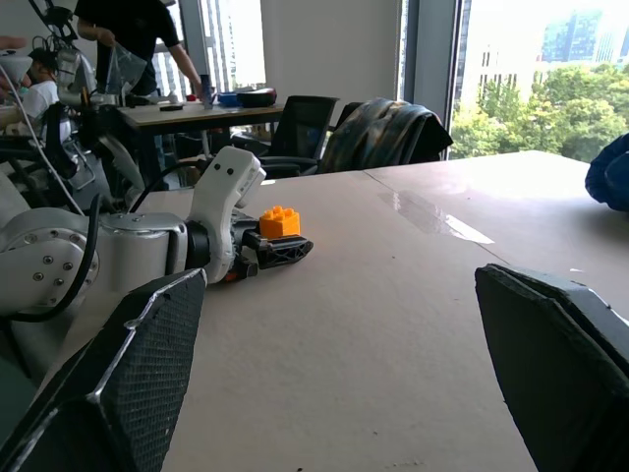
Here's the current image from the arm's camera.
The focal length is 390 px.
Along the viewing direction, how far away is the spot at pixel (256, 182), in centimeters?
35.4 centimeters
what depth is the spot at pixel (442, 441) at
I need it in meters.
0.212 meters
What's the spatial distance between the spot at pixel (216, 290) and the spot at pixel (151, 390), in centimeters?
29.3 centimeters
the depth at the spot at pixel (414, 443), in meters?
0.211 meters
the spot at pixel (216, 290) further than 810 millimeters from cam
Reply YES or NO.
NO
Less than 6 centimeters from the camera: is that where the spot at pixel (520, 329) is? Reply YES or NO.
NO
